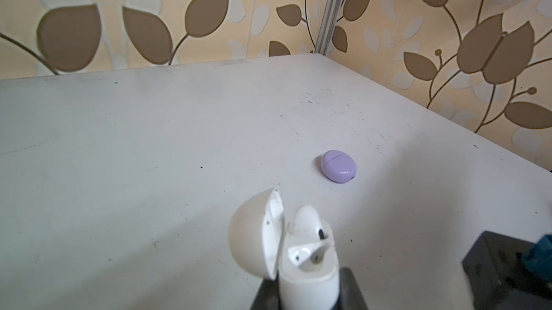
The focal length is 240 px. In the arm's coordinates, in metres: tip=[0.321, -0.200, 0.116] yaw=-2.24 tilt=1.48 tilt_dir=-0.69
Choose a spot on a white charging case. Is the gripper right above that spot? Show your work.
White charging case: at (308, 293)
Spot straight below the gripper: (308, 283)
Offset right in the image ≈ -0.004 m
Offset up in the image ≈ -0.014 m
Image right, in the arm's axes = (cos(yaw), sin(yaw)) = (cos(-2.24), sin(-2.24)) = (-0.620, -0.784)
Image up, in the arm's axes = (-sin(yaw), cos(yaw)) = (0.784, -0.620)
Move = offset right · image right + offset up · image up = -0.004 · (-0.620, -0.784) + (-0.014) · (0.784, -0.620) = (-0.008, 0.012) m
Goal = tip + move = (0.321, -0.200) + (-0.008, 0.012) = (0.313, -0.188) m
Length of the move = √((-0.008)² + 0.012²) = 0.014 m
Lined up (within 0.02 m)? 0.014 < 0.02, so yes
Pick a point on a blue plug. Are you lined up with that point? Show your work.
Blue plug: at (544, 257)
Spot straight below the gripper: (308, 283)
Offset right in the image ≈ 0.111 m
Offset up in the image ≈ 0.015 m
Image right, in the arm's axes = (cos(yaw), sin(yaw)) = (cos(-2.24), sin(-2.24)) = (-0.620, -0.784)
Image up, in the arm's axes = (-sin(yaw), cos(yaw)) = (0.784, -0.620)
Move = offset right · image right + offset up · image up = 0.111 · (-0.620, -0.784) + 0.015 · (0.784, -0.620) = (-0.057, -0.096) m
Goal = tip + move = (0.321, -0.200) + (-0.057, -0.096) = (0.264, -0.296) m
Length of the move = √((-0.057)² + (-0.096)²) = 0.112 m
Lined up (within 0.02 m)? 0.112 ≥ 0.02, so no
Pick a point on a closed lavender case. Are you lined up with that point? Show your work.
Closed lavender case: at (338, 166)
Spot straight below the gripper: (308, 283)
Offset right in the image ≈ 0.060 m
Offset up in the image ≈ 0.195 m
Image right, in the arm's axes = (cos(yaw), sin(yaw)) = (cos(-2.24), sin(-2.24)) = (-0.620, -0.784)
Image up, in the arm's axes = (-sin(yaw), cos(yaw)) = (0.784, -0.620)
Move = offset right · image right + offset up · image up = 0.060 · (-0.620, -0.784) + 0.195 · (0.784, -0.620) = (0.116, -0.168) m
Goal = tip + move = (0.321, -0.200) + (0.116, -0.168) = (0.437, -0.368) m
Length of the move = √(0.116² + (-0.168)²) = 0.204 m
Lined up (within 0.02 m)? 0.204 ≥ 0.02, so no
